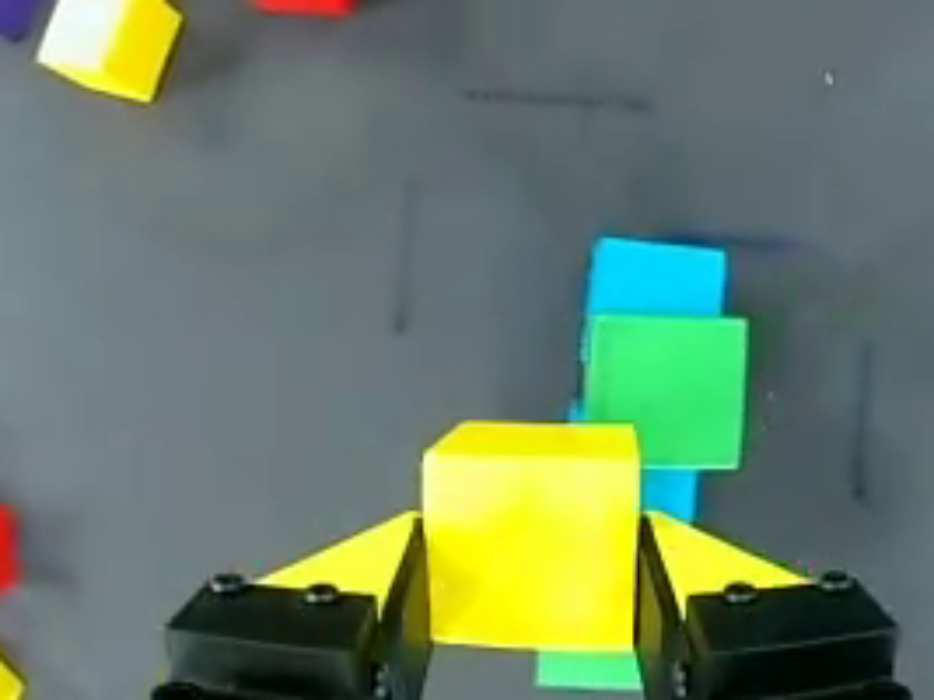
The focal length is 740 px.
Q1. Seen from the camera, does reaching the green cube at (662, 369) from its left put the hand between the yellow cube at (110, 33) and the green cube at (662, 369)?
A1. Yes.

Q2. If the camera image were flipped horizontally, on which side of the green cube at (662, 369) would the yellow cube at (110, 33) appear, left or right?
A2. Right.

